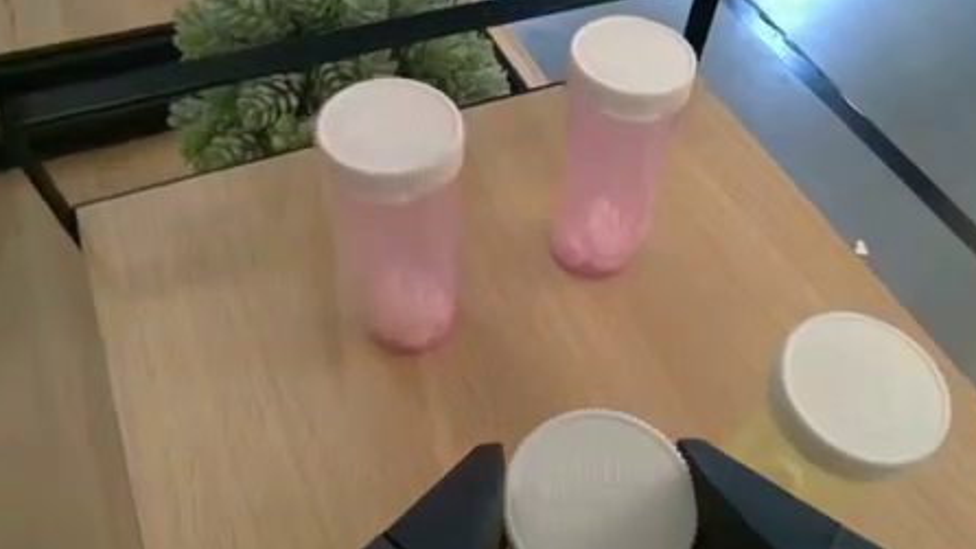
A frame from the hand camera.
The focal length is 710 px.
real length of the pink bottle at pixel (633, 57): 6.4 cm
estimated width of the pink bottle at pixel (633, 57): 2.2 cm
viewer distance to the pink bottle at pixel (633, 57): 14.6 cm
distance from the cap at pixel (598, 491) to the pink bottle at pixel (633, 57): 9.5 cm
